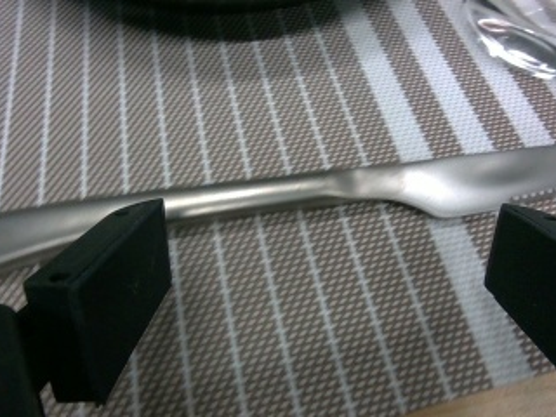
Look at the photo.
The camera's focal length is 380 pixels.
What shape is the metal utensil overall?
Long and thin, with a wider flat blade

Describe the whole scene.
A matte silver table knife lies across a woven brown and white striped placemat. Two black gripper fingers show at the lower left and right, with a dark object along the top edge and something clear in the top right corner. A bit of tan surface shows at the bottom right.

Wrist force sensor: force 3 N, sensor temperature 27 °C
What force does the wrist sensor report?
3 N

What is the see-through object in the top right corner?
Something clear, like a glass

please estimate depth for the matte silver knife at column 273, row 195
It's about 0.114m away.

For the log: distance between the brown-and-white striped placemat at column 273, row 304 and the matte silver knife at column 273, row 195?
Looks like 0.032m.

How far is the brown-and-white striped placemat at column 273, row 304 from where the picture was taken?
Depth: 0.106m.

